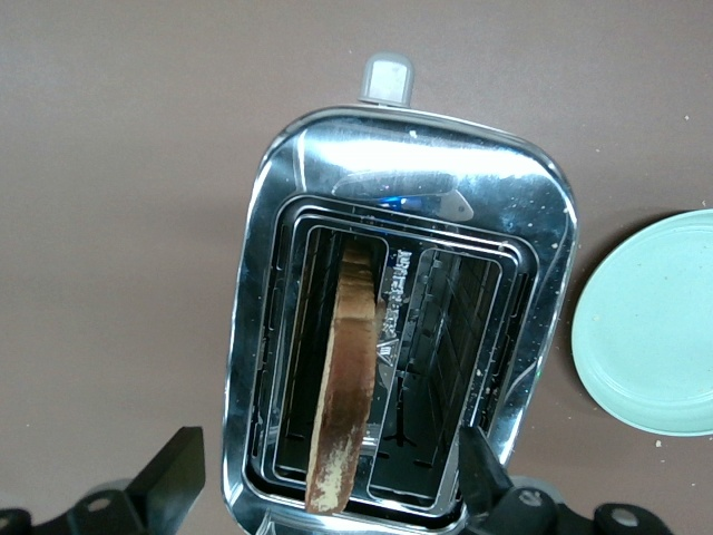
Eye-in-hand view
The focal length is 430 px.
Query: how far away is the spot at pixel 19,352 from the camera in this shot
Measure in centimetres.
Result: Maybe 44.1 cm.
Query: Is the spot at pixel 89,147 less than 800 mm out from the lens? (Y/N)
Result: Y
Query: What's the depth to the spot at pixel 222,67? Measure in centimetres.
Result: Somewhere near 35.4 cm.
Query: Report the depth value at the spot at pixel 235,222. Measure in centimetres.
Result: 38.6 cm from the camera.
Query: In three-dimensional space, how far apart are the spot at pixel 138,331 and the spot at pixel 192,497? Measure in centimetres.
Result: About 32.6 cm, straight-line.
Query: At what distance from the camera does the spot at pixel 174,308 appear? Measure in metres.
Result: Its depth is about 0.413 m.
